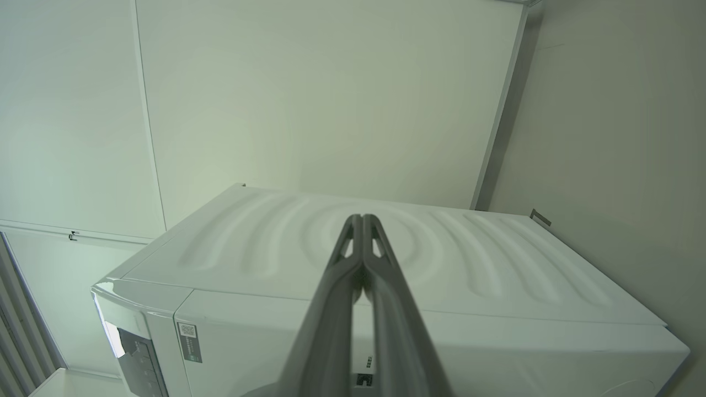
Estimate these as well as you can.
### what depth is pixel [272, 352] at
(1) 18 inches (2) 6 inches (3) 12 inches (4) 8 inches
(3) 12 inches

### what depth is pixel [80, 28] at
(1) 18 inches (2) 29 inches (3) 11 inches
(2) 29 inches

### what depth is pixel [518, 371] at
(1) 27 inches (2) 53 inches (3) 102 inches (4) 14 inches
(4) 14 inches

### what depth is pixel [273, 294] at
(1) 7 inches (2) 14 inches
(2) 14 inches

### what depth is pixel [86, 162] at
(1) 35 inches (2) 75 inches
(1) 35 inches

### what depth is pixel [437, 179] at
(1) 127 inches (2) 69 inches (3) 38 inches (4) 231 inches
(3) 38 inches

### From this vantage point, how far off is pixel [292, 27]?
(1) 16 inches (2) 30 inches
(2) 30 inches

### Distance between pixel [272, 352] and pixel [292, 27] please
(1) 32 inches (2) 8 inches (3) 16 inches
(1) 32 inches

